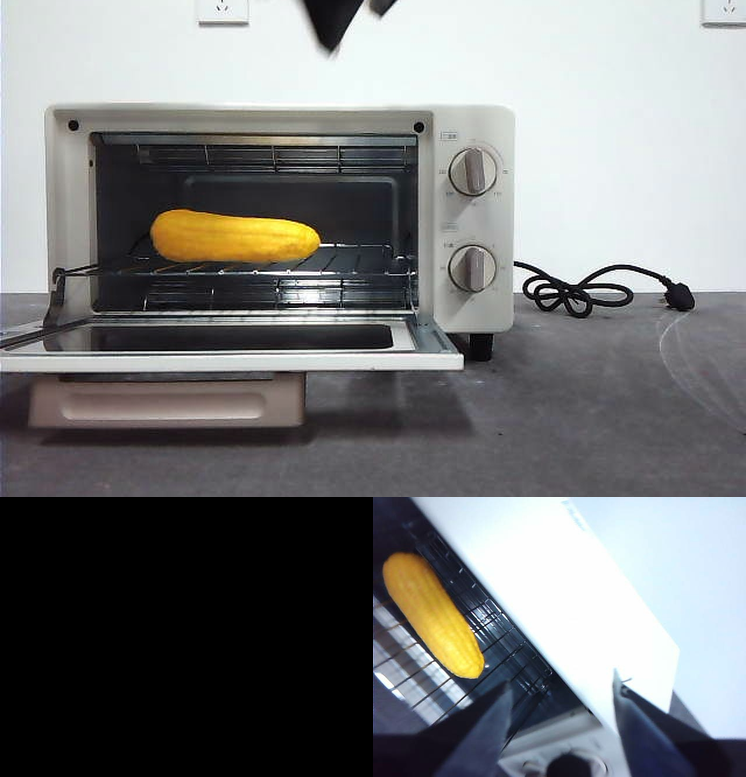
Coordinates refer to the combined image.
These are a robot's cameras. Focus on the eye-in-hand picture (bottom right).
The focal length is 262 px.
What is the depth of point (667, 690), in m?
0.283
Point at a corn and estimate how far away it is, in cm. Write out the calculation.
Pixel: (432, 614)
Endpoints: (392, 554), (474, 678)
Size in pixels = sqrt((474 - 392)^2 + (678 - 554)^2) = 149 px
Actual size ≈ 13.3 cm
Depth = focal length * actual size / size in pixels = 262 * 13.3 / 149 = 23.4 cm
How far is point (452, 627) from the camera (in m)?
0.238
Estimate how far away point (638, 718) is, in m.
0.083
